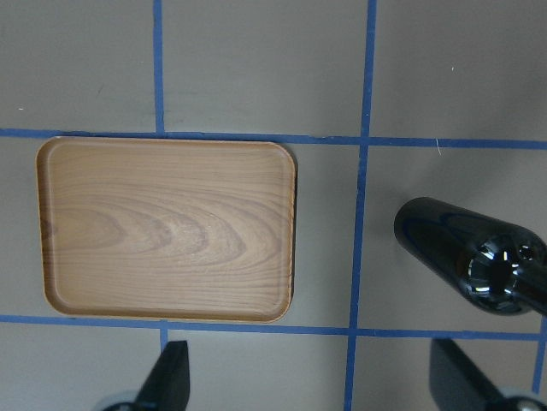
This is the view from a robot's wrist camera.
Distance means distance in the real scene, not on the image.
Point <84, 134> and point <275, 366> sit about 0.376 m from each other.
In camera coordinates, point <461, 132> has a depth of 0.465 m.
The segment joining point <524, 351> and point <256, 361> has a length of 0.344 m.
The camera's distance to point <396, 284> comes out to 0.495 m.
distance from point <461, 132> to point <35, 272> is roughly 0.554 m
